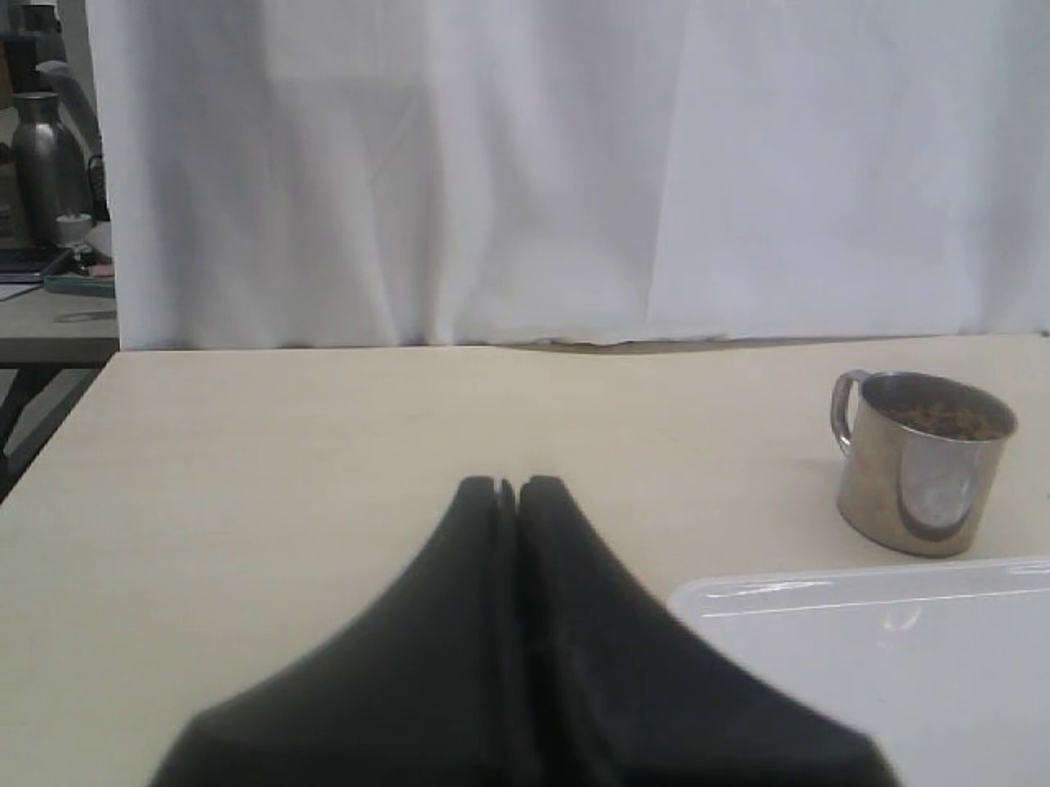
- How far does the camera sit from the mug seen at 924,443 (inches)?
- roughly 17.1 in
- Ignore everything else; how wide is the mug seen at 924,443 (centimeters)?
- roughly 9.7 cm
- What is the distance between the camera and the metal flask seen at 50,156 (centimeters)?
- roughly 89.1 cm
